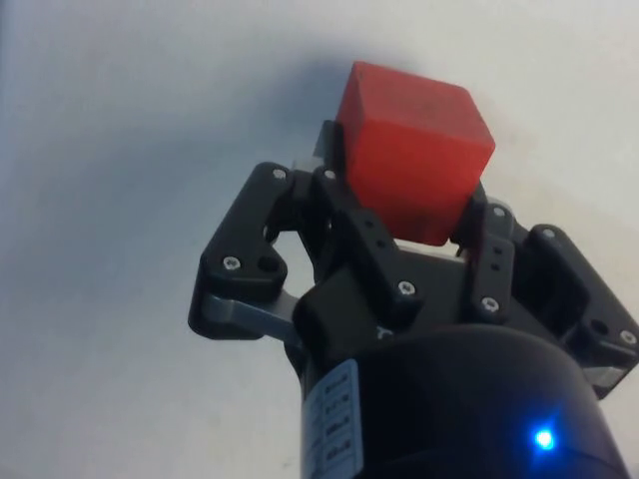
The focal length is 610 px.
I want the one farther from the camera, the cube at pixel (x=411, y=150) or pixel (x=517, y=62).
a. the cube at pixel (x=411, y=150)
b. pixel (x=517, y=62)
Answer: b
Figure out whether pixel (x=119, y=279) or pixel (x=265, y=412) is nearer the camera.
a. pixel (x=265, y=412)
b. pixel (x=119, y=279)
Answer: b
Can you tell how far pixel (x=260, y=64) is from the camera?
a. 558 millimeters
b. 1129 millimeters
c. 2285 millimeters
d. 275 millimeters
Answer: d
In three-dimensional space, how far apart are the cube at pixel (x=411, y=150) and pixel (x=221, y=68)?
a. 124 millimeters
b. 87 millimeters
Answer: a
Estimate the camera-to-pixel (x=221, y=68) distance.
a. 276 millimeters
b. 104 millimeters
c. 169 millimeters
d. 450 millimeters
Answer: a
